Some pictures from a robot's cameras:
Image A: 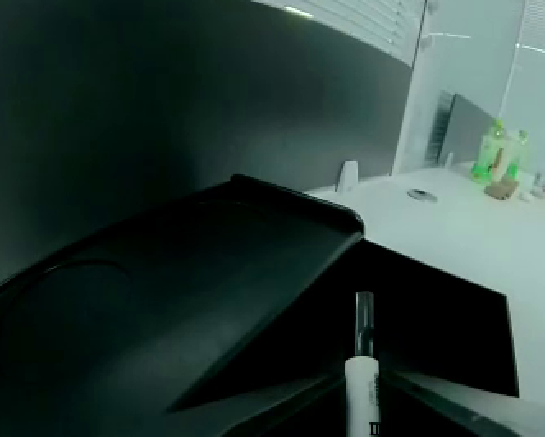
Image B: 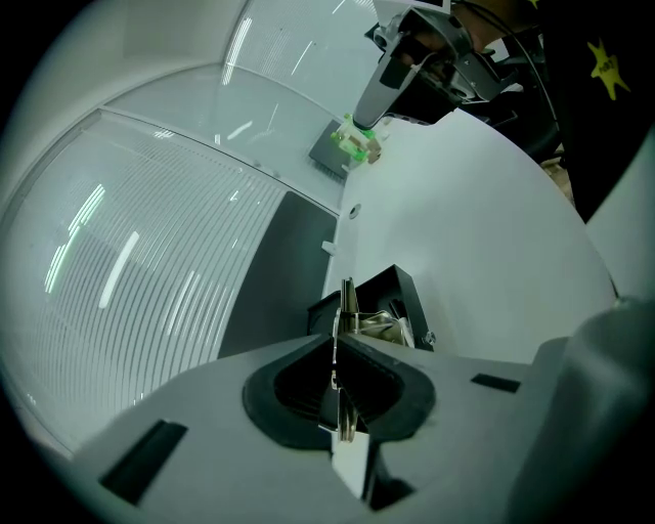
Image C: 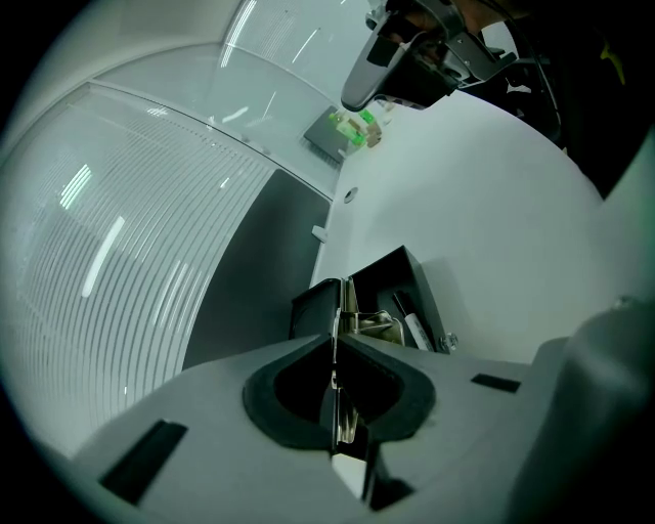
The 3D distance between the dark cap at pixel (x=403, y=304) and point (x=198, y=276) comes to four hundred fourteen millimetres.
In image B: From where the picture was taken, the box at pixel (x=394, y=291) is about two hundred seventy millimetres away.
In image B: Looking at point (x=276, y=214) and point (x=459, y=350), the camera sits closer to point (x=459, y=350).
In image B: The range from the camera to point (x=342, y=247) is five hundred thirty-eight millimetres.
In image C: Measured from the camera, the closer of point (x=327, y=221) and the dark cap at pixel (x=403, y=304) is the dark cap at pixel (x=403, y=304).
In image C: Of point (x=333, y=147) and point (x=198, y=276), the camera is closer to point (x=198, y=276).
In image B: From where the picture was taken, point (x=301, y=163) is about six hundred ninety-three millimetres away.
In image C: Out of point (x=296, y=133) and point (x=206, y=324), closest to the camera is point (x=206, y=324).
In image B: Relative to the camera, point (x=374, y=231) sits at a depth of four hundred eighteen millimetres.
